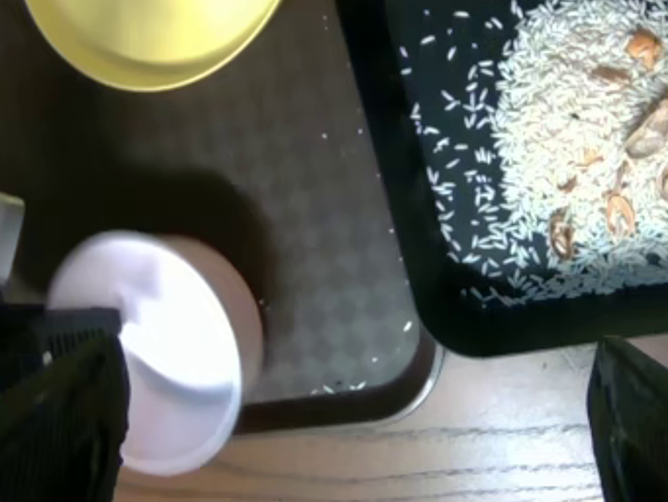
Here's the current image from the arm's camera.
Pushing the brown tray at x=228, y=161 rightward: does that bring it nearer the image centre?
Yes.

Nudging the brown tray at x=228, y=161 so it sits nearer the image's vertical centre line means moving it which way, left or right?
Right.

